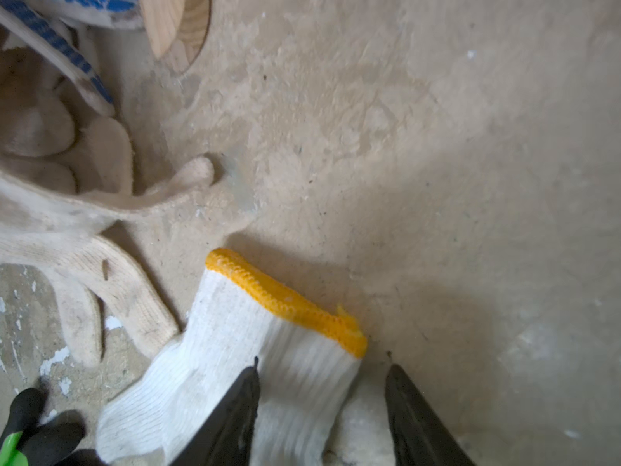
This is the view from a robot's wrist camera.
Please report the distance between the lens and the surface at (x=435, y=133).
Maybe 8.6 centimeters.
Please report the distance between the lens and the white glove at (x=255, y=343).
Maybe 10.5 centimeters.
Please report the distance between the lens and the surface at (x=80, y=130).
Maybe 16.0 centimeters.
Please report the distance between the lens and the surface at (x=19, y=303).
Maybe 20.2 centimeters.
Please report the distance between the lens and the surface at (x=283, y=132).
Maybe 10.9 centimeters.
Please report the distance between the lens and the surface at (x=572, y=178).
Maybe 7.3 centimeters.
